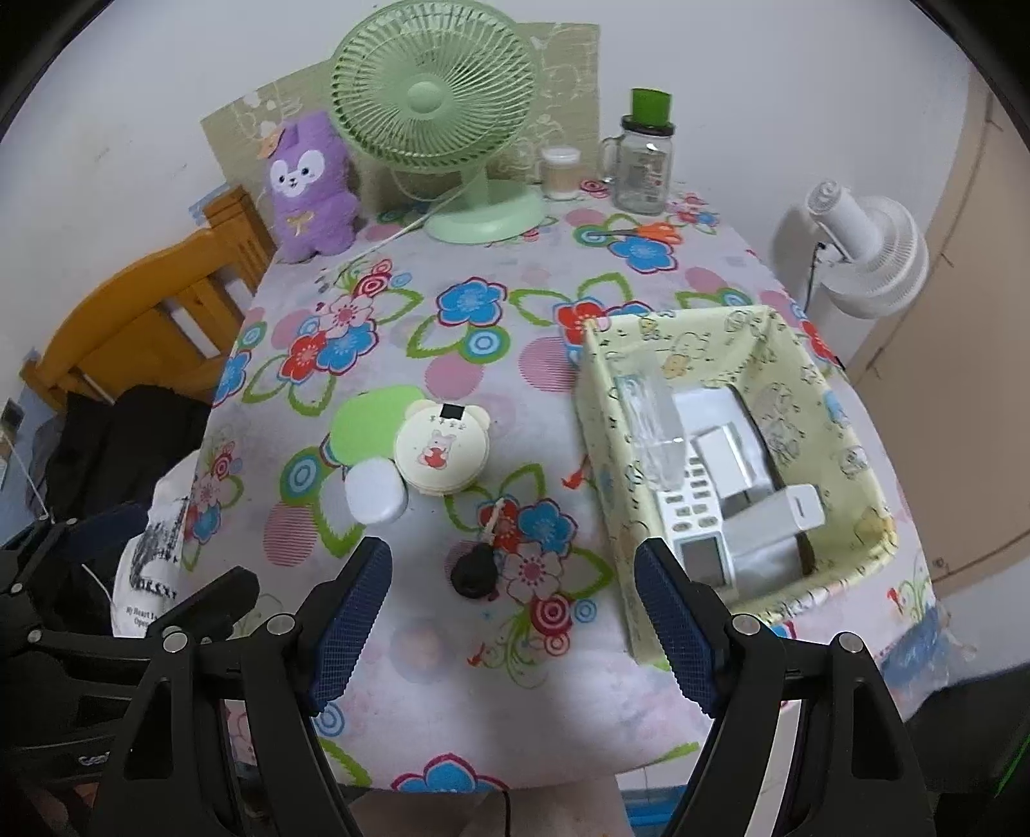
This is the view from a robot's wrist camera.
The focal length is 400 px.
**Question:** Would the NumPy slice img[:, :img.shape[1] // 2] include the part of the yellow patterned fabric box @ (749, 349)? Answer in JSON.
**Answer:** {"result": "no"}

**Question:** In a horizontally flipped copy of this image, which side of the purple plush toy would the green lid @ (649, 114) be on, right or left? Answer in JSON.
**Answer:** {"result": "left"}

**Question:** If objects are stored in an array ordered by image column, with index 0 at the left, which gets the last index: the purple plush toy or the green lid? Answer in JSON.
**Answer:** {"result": "the green lid"}

